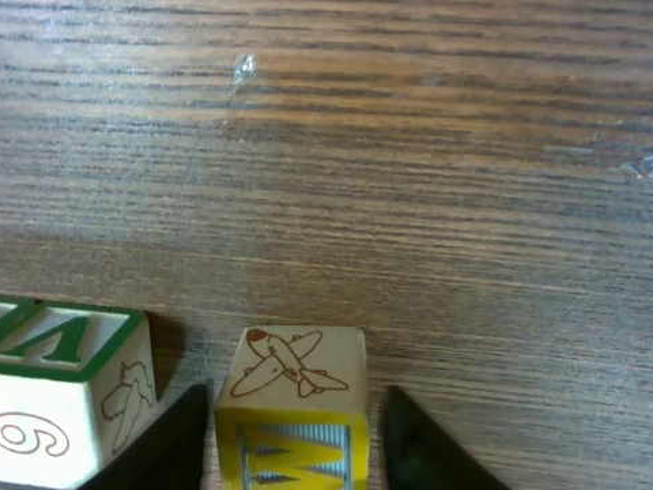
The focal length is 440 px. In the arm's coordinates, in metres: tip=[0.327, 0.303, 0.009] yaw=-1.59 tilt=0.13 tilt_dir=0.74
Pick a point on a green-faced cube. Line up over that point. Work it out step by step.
Green-faced cube: at (57, 388)
Where the gripper would land: (295, 405)
Error right in the image: about -0.046 m
Error up in the image: about 0.008 m
Image right, in the arm's axes = (cos(yaw), sin(yaw)) = (cos(-1.59), sin(-1.59)) = (-0.019, -1.000)
Image up, in the arm's axes = (-sin(yaw), cos(yaw)) = (1.000, -0.019)
Move = error right * image right + error up * image up = -0.046 * (-0.019, -1.000) + 0.008 * (1.000, -0.019) = (0.009, 0.046) m
New position = tip + move = (0.327, 0.303) + (0.009, 0.046) = (0.336, 0.349) m
Length of the move = sqrt(0.009^2 + 0.046^2) = 0.047 m
Lined up before moving (within 0.02 m)? 0.047 >= 0.02, so no
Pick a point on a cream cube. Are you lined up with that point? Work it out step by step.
Cream cube: at (293, 440)
Where the gripper would land: (295, 405)
Error right in the image: about 0.001 m
Error up in the image: about 0.002 m
Image right, in the arm's axes = (cos(yaw), sin(yaw)) = (cos(-1.59), sin(-1.59)) = (-0.019, -1.000)
Image up, in the arm's axes = (-sin(yaw), cos(yaw)) = (1.000, -0.019)
Move = error right * image right + error up * image up = 0.001 * (-0.019, -1.000) + 0.002 * (1.000, -0.019) = (0.002, -0.001) m
New position = tip + move = (0.327, 0.303) + (0.002, -0.001) = (0.329, 0.302) m
Length of the move = sqrt(0.002^2 + (-0.001)^2) = 0.002 m
Lined up (within 0.02 m)? 0.002 < 0.02, so yes
